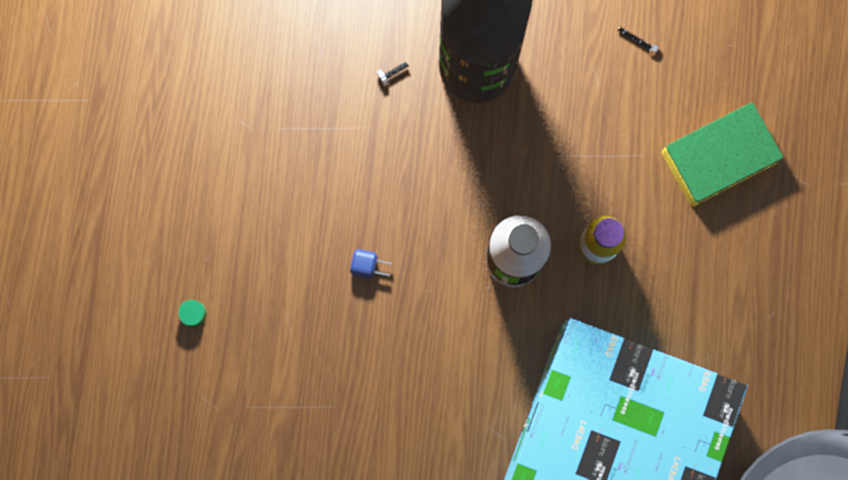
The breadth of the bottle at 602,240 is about 0.04 metres.
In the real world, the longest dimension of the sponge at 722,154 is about 0.11 metres.
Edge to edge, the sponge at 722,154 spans 0.07 metres.
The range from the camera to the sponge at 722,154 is 1.48 metres.
